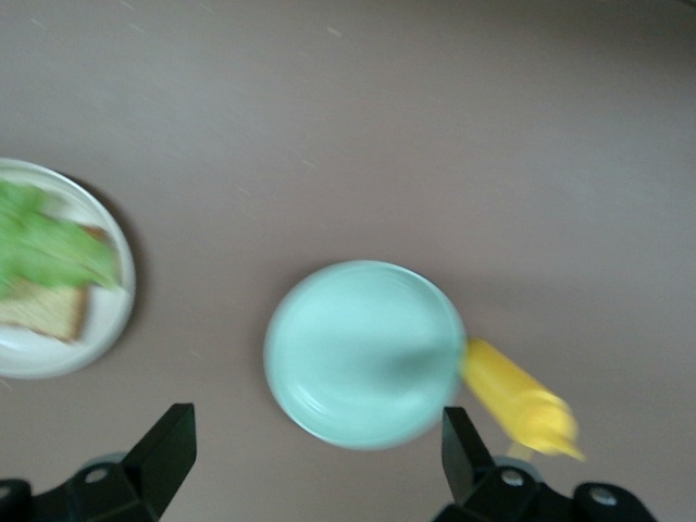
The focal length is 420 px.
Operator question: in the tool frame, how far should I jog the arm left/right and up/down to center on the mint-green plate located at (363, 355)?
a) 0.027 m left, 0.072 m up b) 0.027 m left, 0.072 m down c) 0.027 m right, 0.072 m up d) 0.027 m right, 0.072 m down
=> d
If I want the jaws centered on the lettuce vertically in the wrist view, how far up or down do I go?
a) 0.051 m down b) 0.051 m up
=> b
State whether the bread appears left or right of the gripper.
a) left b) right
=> a
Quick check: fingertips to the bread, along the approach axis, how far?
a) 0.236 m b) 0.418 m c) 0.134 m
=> a
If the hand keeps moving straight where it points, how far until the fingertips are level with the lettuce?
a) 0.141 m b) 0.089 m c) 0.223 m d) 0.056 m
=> c
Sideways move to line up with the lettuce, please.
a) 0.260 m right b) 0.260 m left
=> b
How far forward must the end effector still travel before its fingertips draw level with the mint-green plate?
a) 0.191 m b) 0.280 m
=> b
